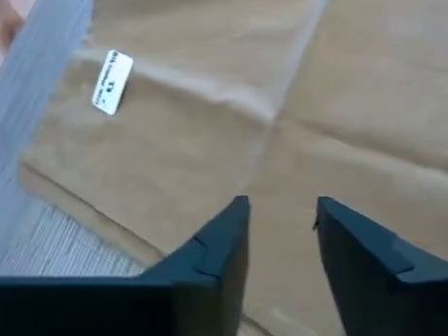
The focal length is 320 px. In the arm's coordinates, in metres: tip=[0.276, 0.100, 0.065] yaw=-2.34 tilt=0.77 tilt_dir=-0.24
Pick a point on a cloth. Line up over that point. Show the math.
Cloth: pixel (421, 130)
Going straight down, the gripper lands at: (342, 230)
Gap right in the image ≈ 0.045 m
Gap up in the image ≈ 0.051 m
Image right, in the arm's axes = (cos(yaw), sin(yaw)) = (cos(-2.34), sin(-2.34)) = (-0.696, -0.718)
Image up, in the arm's axes = (-sin(yaw), cos(yaw)) = (0.718, -0.696)
Move = gap right × image right + gap up × image up = 0.045 × (-0.696, -0.718) + 0.051 × (0.718, -0.696) = (0.005, -0.068) m
Target = tip + move = (0.276, 0.100) + (0.005, -0.068) = (0.281, 0.032) m
Distance to move = √(0.005² + (-0.068)²) = 0.068 m
Lined up before moving (within 0.02 m)? 0.068 ≥ 0.02, so no
